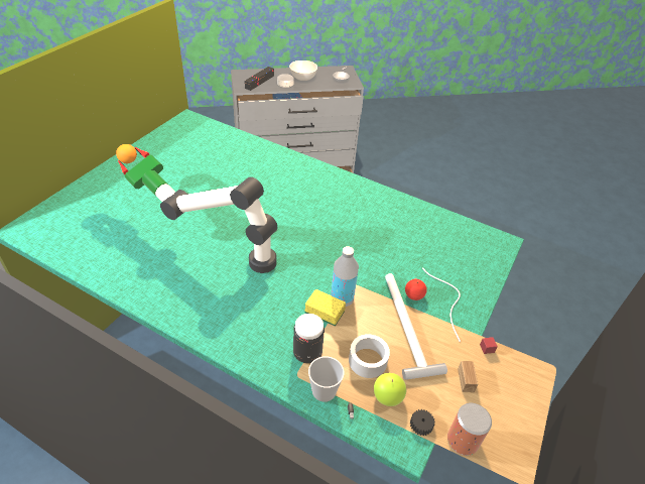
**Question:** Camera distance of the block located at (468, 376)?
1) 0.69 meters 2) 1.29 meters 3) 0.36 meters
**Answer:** 2)

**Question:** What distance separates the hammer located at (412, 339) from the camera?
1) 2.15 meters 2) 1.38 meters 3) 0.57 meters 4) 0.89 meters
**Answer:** 2)

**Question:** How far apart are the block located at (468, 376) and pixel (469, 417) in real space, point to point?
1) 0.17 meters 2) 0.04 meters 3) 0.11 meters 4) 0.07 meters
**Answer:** 1)

